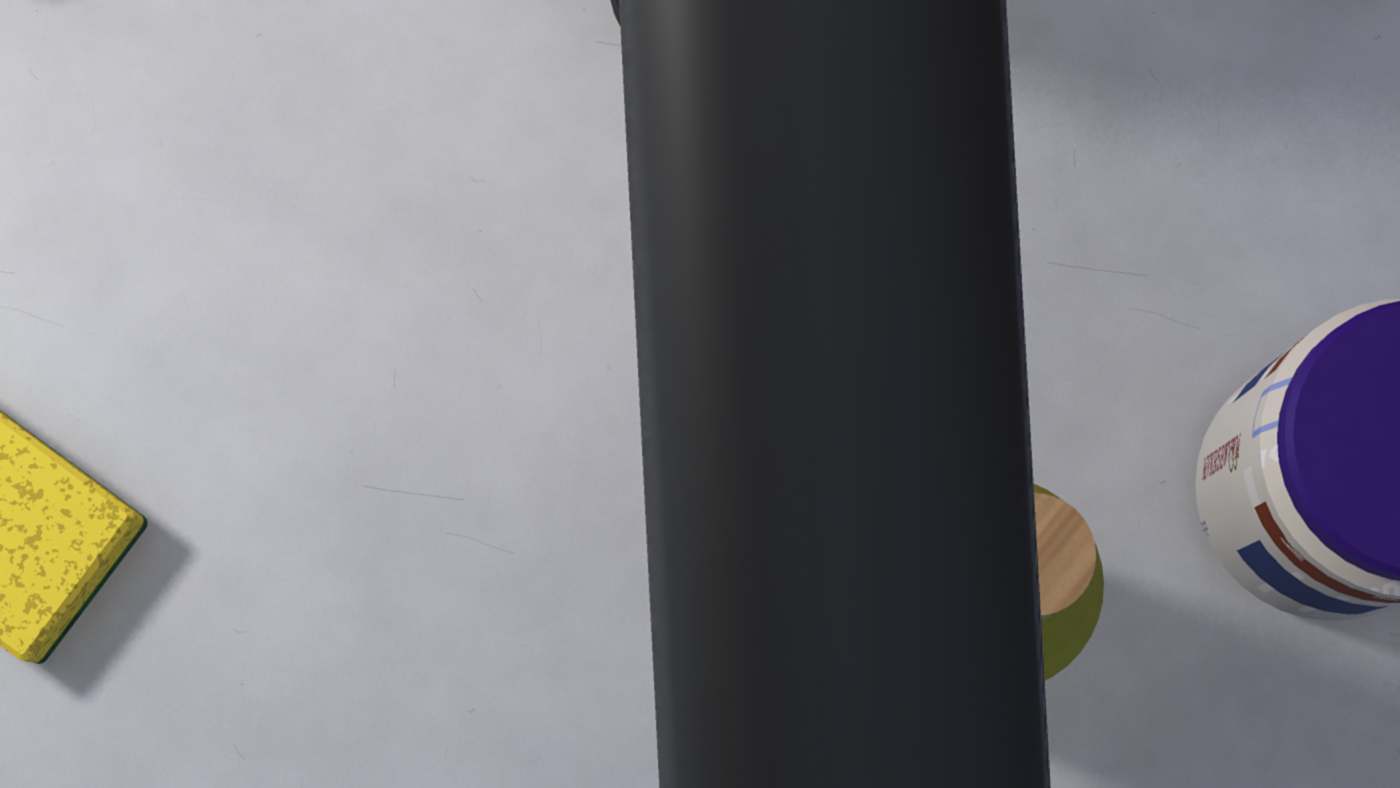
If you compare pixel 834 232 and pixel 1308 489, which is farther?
pixel 1308 489

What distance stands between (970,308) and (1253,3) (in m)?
0.67

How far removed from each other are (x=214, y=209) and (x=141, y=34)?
66 millimetres

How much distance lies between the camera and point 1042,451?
910mm

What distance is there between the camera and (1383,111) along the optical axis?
3.039 feet

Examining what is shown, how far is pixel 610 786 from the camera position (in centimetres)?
89.5

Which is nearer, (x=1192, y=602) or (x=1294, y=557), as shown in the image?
(x=1294, y=557)

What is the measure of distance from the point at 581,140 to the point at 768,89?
64.0cm

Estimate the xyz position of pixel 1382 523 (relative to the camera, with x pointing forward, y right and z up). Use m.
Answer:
(0.773, 0.191, -0.036)

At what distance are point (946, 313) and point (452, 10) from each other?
26.04 inches

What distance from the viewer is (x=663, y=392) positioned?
29.9 centimetres

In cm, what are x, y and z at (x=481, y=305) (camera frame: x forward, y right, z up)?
(91.8, -7.3, 2.9)

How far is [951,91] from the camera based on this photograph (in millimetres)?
293

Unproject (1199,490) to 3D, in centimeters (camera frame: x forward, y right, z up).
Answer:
(89.5, 16.2, -3.1)

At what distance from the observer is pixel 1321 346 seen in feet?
2.56

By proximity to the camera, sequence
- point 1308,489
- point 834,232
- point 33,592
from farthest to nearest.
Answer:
point 33,592, point 1308,489, point 834,232

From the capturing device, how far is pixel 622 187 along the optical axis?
92.3 centimetres

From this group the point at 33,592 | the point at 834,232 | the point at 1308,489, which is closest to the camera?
the point at 834,232

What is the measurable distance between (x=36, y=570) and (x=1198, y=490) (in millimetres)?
375

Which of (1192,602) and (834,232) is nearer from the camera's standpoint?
(834,232)

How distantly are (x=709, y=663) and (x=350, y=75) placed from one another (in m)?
0.66

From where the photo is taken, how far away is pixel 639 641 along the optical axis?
90.2 centimetres

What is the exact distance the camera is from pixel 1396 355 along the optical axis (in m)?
0.78
